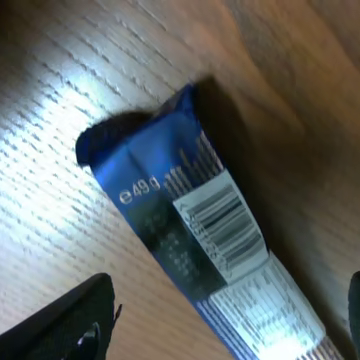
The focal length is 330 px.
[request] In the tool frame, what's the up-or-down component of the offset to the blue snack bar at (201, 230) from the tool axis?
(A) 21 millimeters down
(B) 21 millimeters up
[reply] B
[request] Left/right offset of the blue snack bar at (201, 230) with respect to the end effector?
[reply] 7 millimeters to the left
